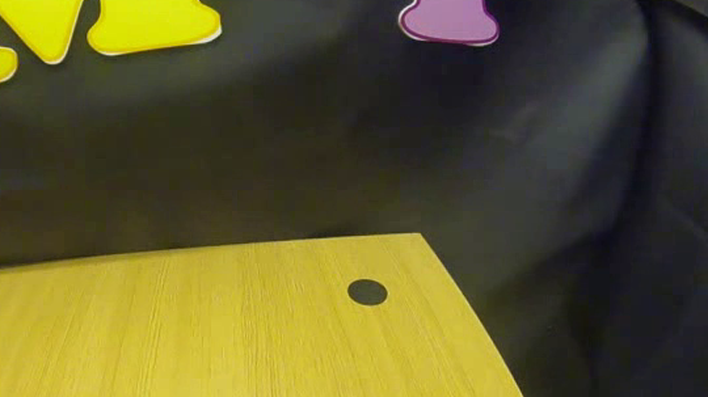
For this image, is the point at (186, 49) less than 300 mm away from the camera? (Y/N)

N

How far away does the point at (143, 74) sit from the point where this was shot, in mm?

434 mm

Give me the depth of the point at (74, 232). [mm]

499 mm

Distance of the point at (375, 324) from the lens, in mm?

510 mm

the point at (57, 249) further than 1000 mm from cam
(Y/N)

N

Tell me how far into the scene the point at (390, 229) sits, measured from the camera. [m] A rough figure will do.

0.66 m

